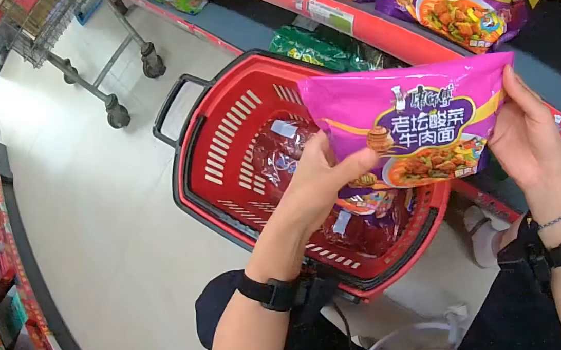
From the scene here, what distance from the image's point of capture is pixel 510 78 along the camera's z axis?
21.2 centimetres

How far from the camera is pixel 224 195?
2.173ft

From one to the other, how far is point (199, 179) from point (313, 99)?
1.318ft

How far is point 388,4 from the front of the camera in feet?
1.11

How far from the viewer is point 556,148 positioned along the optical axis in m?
0.20

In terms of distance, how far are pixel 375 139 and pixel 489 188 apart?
1.388 feet

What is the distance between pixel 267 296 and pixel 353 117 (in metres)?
0.20

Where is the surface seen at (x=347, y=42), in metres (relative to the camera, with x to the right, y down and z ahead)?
(0.119, -0.248, 0.546)

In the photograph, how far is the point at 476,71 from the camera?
8.45 inches

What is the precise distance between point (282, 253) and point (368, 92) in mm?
176

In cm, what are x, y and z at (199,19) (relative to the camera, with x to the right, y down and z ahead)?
(-27.9, -47.4, 89.5)

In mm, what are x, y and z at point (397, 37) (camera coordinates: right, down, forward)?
(145, -177, 357)

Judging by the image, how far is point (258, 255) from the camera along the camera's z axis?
0.32 metres

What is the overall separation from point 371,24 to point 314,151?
0.21 meters

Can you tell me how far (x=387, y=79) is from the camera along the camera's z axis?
23.2 centimetres

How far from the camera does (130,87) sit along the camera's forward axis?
116.4cm

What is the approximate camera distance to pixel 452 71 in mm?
217

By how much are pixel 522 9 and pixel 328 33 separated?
1.281 feet
